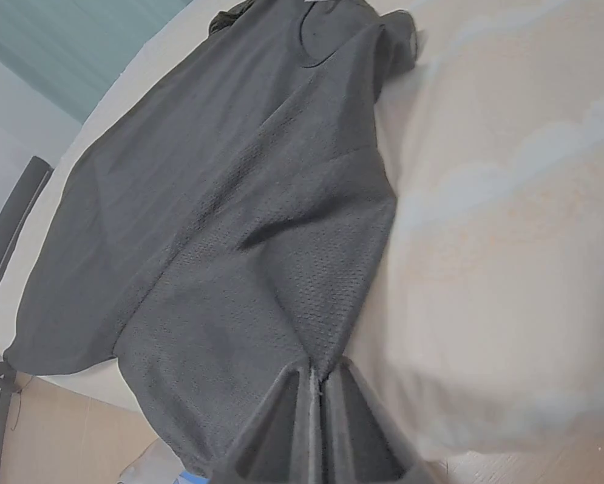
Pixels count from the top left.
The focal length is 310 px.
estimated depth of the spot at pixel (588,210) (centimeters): 7.0
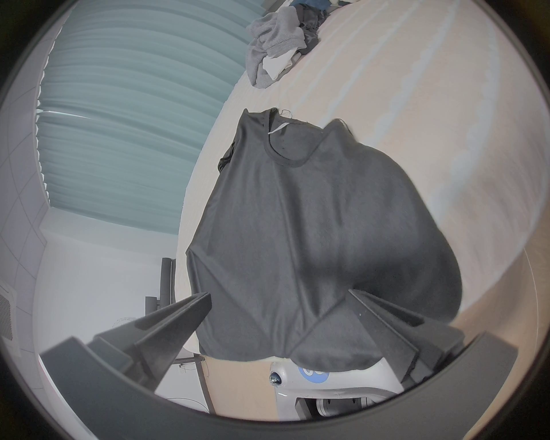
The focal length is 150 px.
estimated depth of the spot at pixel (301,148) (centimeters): 17.0
